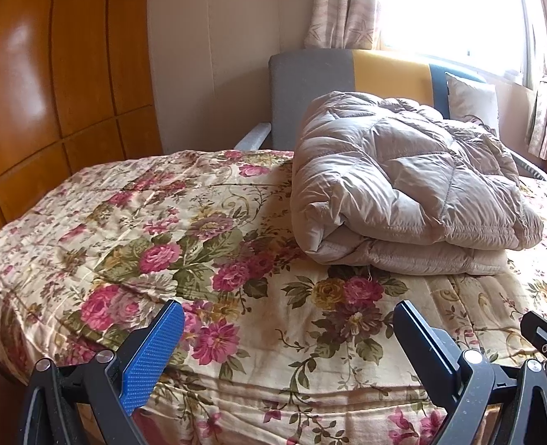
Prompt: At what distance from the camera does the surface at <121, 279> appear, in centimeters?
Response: 23.6

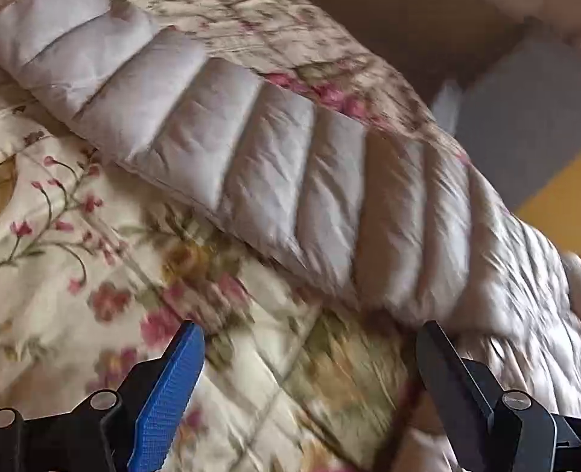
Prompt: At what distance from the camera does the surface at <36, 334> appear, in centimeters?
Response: 12.0

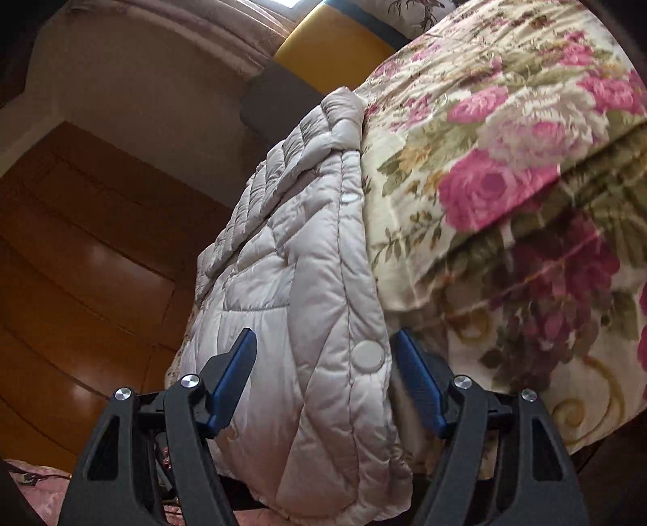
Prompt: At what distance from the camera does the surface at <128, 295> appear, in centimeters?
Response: 112.8

